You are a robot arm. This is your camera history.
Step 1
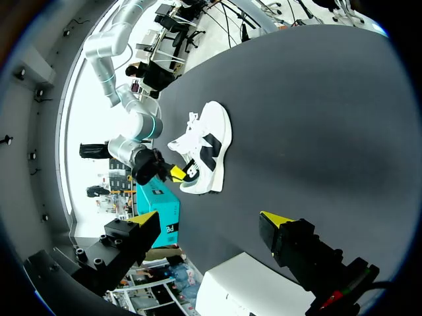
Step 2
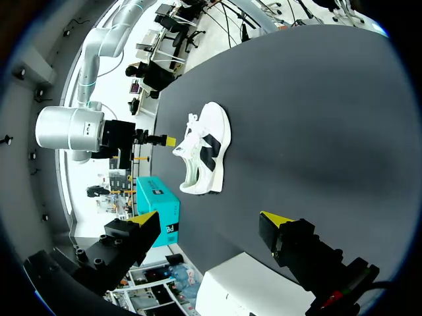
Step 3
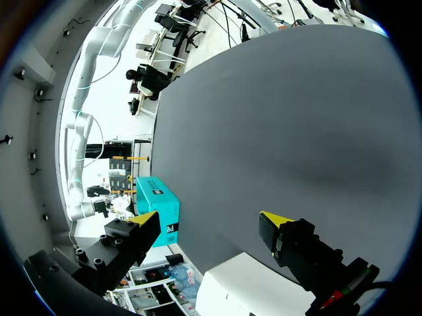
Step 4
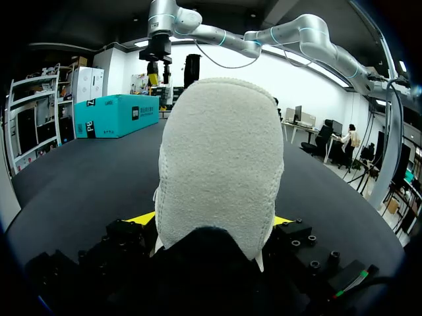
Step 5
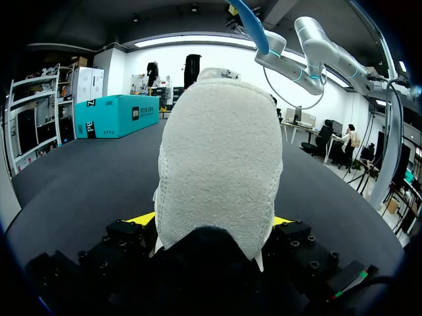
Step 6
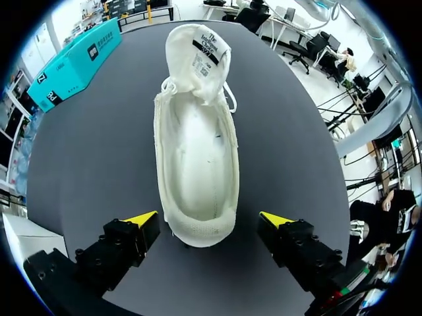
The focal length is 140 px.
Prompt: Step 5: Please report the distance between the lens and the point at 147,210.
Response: 0.5 feet.

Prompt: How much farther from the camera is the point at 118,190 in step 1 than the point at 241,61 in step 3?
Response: 7.0 feet.

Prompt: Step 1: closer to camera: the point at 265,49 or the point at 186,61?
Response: The point at 265,49.

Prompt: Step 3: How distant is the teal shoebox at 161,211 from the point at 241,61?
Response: 2.3 feet.

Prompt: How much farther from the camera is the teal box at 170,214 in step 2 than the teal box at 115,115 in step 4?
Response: 0.8 feet.

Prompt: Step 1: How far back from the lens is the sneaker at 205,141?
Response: 1.3 feet.

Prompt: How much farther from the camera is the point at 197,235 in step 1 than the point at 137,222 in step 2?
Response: 1.5 feet.

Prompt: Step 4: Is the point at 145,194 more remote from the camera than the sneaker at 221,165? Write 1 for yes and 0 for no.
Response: 1

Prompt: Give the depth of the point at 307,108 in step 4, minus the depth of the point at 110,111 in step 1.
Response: 1.7 feet.

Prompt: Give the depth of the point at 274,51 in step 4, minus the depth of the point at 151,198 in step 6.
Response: 6.6 feet.

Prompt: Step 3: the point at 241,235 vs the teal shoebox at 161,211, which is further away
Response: The teal shoebox at 161,211.

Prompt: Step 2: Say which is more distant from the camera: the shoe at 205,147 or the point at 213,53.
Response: The point at 213,53.

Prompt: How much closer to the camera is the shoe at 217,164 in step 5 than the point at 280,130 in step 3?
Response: 0.7 feet.

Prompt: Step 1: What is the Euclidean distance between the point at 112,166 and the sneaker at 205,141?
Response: 9.5 feet.

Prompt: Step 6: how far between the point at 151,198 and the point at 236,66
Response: 1.2 feet.

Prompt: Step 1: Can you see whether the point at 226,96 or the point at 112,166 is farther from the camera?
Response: The point at 112,166.

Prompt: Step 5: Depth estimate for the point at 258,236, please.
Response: 0.2 feet.

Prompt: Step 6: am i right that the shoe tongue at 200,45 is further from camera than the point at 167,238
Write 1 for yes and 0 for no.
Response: 0

